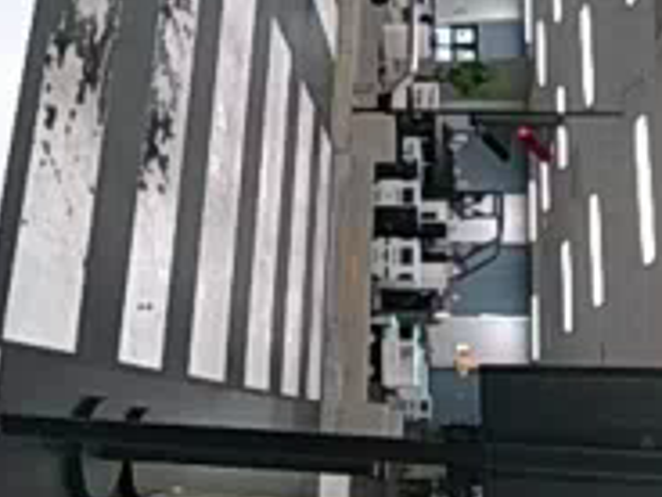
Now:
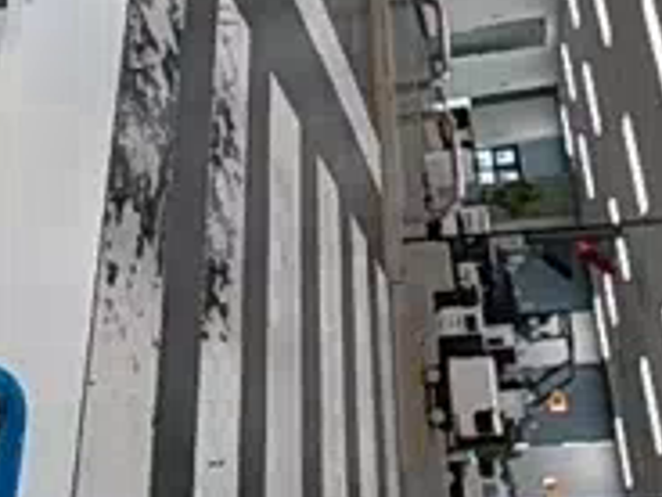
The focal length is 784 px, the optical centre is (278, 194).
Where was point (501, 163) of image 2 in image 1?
[459, 42]
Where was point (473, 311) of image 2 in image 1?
[411, 185]
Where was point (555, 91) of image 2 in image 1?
out of view
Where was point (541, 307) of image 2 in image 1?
[477, 187]
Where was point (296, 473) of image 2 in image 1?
[223, 322]
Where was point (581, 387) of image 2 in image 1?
[504, 264]
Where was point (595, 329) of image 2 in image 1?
[526, 212]
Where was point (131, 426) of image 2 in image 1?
[63, 265]
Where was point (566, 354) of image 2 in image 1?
[495, 233]
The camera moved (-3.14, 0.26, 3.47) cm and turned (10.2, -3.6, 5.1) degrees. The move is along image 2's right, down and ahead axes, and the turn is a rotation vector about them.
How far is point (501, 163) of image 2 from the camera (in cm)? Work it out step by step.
In image 1: (459, 42)
Lens distortion: small
With the camera's turn undone = (459, 42) rotated by (-10.2, 3.6, -5.1) degrees = (499, 165)
Parallax in x = 499 − 501 = -2 px, too small to triangulate
Depth ≈ 1002.6 cm
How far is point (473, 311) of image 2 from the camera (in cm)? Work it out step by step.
In image 1: (411, 185)
Lens distortion: small
With the camera's turn undone = (411, 185) rotated by (-10.2, 3.6, -5.1) degrees = (469, 312)
Parallax in x = 469 − 473 = -4 px, too small to triangulate
Depth ≈ 959.6 cm
